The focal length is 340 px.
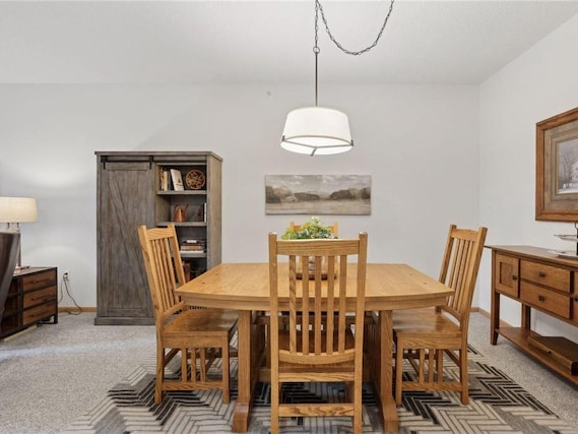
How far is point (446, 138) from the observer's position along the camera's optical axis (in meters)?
4.10

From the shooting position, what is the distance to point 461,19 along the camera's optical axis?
2720 millimetres

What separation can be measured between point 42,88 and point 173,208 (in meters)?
2.15

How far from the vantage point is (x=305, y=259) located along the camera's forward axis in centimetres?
152

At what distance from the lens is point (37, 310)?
3.37 m

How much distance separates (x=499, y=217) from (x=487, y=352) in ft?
4.95

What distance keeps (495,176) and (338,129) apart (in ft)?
8.52

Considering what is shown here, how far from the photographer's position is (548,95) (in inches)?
119

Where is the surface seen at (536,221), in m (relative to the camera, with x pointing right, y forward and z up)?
(2.19, 3.11, -0.04)

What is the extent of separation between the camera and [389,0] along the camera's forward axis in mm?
2467

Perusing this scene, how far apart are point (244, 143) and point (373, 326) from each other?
8.64 feet

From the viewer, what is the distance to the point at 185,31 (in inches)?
112

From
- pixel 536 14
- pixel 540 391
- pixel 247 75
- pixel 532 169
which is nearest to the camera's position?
pixel 540 391

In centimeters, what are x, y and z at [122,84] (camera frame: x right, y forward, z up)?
(-199, 402, 157)

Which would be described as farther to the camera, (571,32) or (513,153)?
(513,153)

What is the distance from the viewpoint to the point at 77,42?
3021 mm

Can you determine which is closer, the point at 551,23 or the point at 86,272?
the point at 551,23

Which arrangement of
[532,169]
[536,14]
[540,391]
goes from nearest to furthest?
[540,391]
[536,14]
[532,169]

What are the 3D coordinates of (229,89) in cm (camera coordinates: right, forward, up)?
(-72, 407, 151)

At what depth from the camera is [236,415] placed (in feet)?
5.98

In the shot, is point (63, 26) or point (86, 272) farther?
point (86, 272)

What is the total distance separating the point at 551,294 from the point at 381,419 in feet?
4.80

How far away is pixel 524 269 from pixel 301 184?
230 cm
